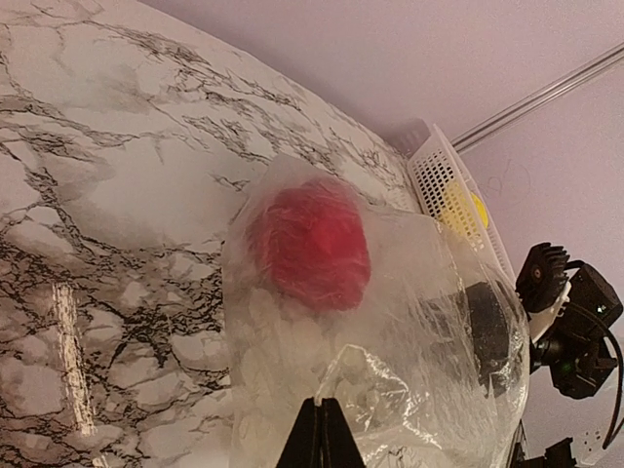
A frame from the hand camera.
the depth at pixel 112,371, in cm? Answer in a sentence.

The distance from the camera to pixel 112,371 is 12.1 centimetres.

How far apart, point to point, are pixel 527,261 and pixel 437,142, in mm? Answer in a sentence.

The estimated distance from pixel 437,142 to pixel 527,261 is 435 millimetres.

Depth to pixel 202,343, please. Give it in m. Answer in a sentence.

In camera coordinates, pixel 202,343 has a depth of 0.165 metres.

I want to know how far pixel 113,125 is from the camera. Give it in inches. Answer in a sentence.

Pixel 113,125 sits 6.9 inches from the camera.

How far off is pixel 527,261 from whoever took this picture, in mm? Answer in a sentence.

Looking through the camera, pixel 527,261 is about 229 millimetres away.

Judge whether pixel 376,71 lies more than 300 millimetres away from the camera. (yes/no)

yes

